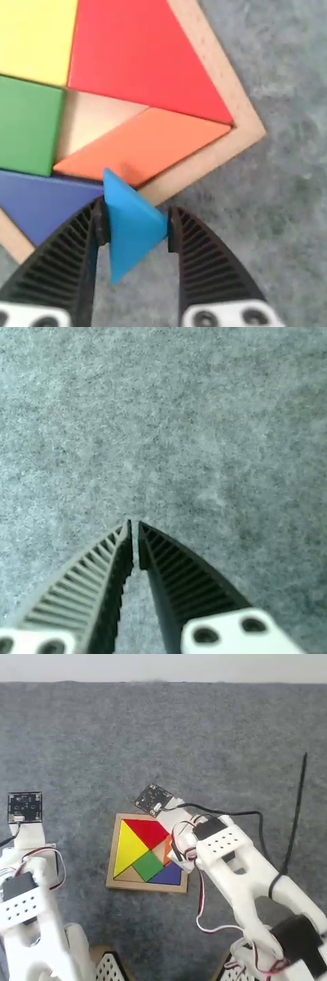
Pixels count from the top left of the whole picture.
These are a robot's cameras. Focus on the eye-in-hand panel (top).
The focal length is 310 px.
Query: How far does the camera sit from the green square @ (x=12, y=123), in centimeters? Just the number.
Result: 11.7
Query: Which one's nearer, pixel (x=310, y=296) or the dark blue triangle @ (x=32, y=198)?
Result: dark blue triangle @ (x=32, y=198)
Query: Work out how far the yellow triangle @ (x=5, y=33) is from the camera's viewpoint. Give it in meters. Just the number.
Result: 0.110
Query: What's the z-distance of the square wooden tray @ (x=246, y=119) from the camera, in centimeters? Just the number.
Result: 12.9
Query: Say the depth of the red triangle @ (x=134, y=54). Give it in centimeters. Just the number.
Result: 11.7
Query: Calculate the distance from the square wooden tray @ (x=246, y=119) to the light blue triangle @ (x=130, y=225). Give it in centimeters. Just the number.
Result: 6.4
